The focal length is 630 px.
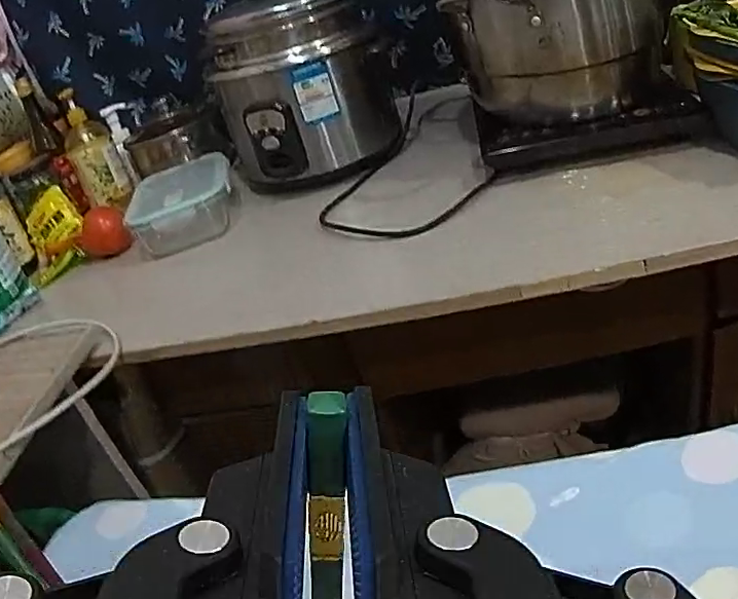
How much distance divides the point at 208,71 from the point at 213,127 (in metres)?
0.209

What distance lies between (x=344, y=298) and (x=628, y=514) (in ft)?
1.130

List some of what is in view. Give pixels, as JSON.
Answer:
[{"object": "green chopstick", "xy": [328, 594]}]

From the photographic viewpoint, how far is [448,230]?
677 mm

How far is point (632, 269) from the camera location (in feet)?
1.764

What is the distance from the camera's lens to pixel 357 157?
0.855 metres

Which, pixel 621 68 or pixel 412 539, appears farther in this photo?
pixel 621 68

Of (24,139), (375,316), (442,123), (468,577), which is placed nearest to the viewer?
(468,577)

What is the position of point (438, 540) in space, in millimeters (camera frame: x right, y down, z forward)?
(9, 32, 79)

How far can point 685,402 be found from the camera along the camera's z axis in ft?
2.739

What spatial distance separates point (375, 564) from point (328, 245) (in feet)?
2.143

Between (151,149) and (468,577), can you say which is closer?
(468,577)

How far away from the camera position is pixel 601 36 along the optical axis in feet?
2.089

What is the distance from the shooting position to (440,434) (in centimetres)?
108.3

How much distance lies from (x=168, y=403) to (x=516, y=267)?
52.3cm

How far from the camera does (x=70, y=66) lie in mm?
1110

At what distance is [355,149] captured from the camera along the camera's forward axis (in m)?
0.851

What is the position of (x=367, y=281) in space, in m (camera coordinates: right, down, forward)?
(-0.001, -0.018, 0.636)
